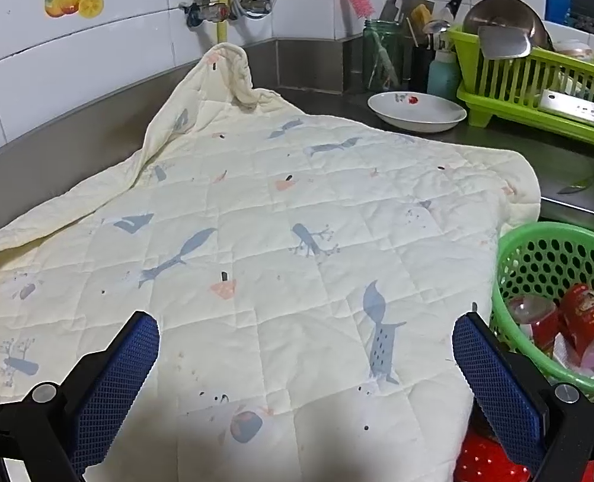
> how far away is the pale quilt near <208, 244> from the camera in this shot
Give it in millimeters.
356 mm
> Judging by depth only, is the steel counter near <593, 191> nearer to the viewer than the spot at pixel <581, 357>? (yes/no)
no
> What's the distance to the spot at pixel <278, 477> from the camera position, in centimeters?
18.4 cm
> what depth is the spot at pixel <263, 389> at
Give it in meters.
0.233 m
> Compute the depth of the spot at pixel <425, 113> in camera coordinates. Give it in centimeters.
63.0 cm
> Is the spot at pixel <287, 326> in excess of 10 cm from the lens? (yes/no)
yes
